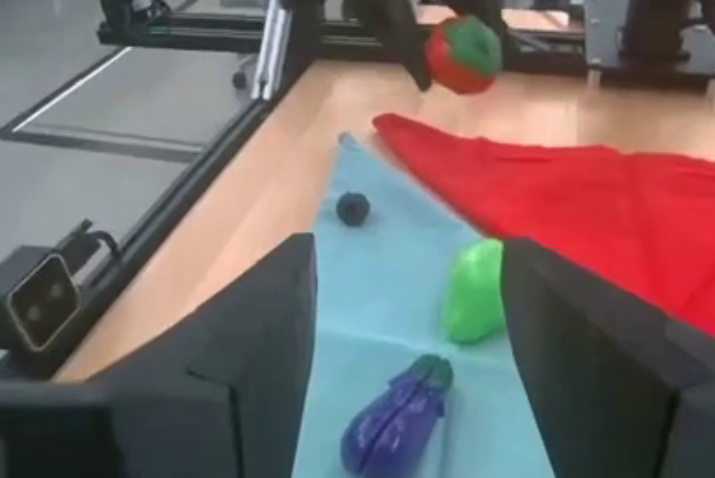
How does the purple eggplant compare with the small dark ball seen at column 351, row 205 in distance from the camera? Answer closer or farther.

closer

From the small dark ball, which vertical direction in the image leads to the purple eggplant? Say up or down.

down

